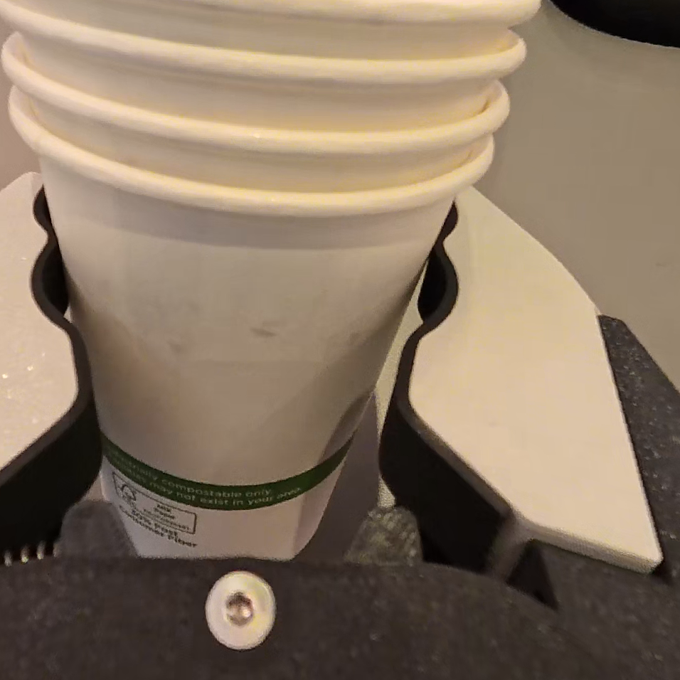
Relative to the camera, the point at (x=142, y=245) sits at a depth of 77 millimeters.
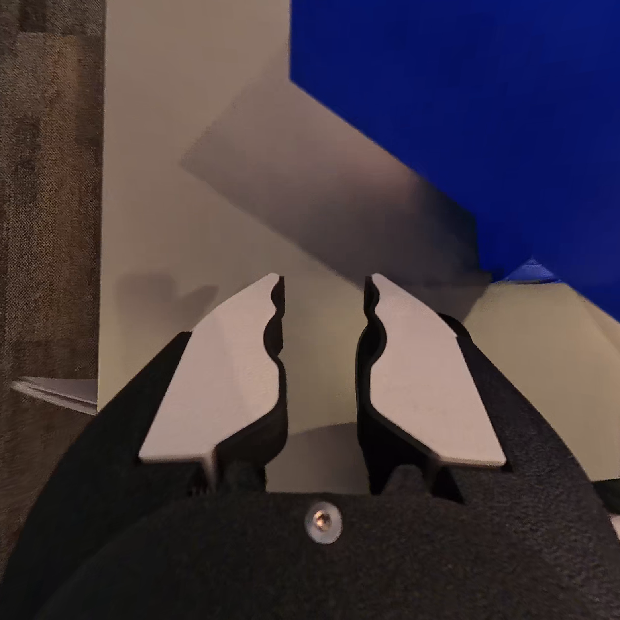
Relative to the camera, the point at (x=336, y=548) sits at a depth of 48 millimeters.
